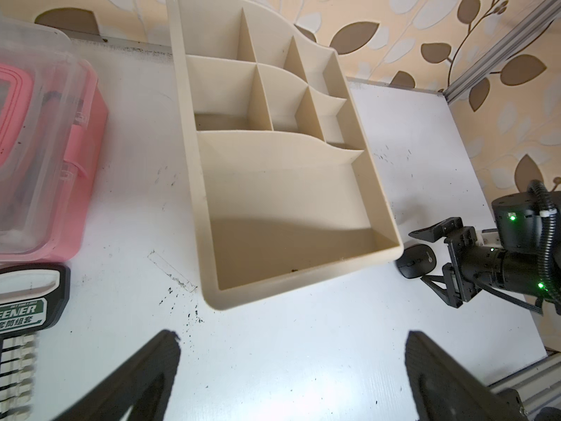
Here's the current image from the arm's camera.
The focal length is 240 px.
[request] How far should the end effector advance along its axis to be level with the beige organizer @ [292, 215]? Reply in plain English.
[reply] The approach depth from the fingertips to the beige organizer @ [292, 215] is about 10.7cm.
